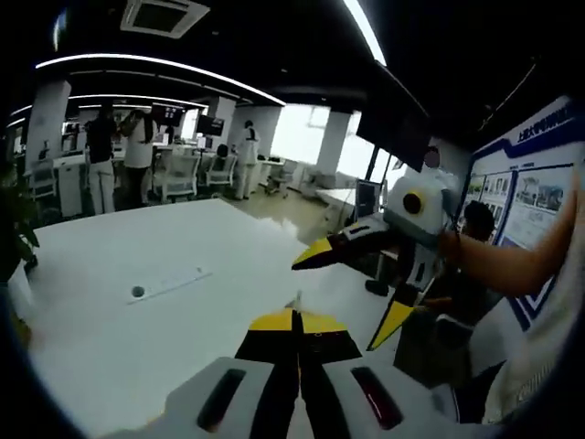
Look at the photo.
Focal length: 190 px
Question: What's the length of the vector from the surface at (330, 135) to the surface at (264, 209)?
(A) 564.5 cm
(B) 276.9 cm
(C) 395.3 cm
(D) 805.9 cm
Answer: (B) 276.9 cm

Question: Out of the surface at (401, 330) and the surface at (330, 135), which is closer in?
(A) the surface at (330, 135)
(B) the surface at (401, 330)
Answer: (B) the surface at (401, 330)

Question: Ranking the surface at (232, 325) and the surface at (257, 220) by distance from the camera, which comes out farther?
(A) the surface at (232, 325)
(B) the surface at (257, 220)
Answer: (B) the surface at (257, 220)

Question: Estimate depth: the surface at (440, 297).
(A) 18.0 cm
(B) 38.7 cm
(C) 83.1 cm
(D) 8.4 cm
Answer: (C) 83.1 cm

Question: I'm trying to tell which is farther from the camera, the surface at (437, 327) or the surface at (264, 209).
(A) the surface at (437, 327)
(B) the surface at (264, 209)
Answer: (B) the surface at (264, 209)

